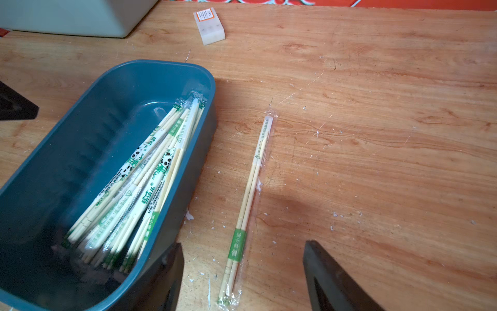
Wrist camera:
1. Estimate the vertical offset, in the end effector's frame, from the end-effector axis to the small white block. (Unit: cm) No need to be exact. Count up as positive.
14
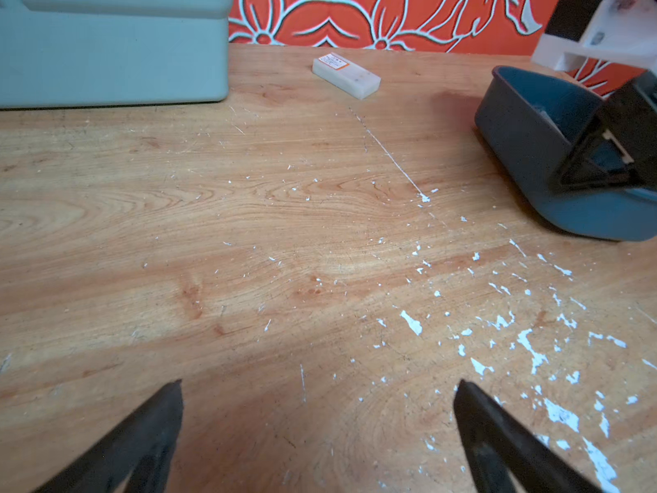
2. Estimate the vertical offset, in the end effector's frame, from the end-effector axis to the small white block. (Unit: cm) No need to be exact. Count up as positive.
10
